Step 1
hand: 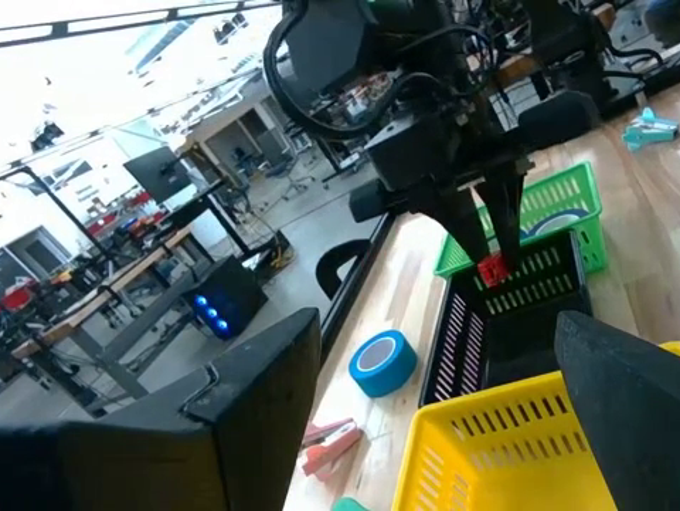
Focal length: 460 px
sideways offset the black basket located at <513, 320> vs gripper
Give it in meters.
right 0.085 metres
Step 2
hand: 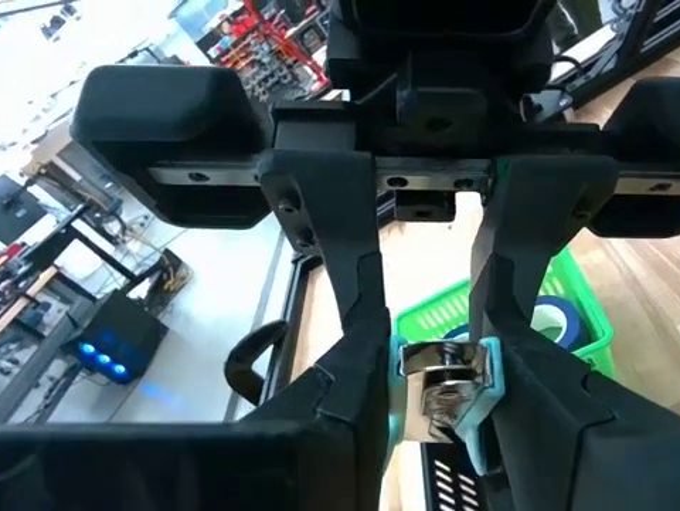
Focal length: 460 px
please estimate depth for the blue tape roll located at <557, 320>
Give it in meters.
0.343 metres
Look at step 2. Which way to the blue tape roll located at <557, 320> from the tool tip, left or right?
right
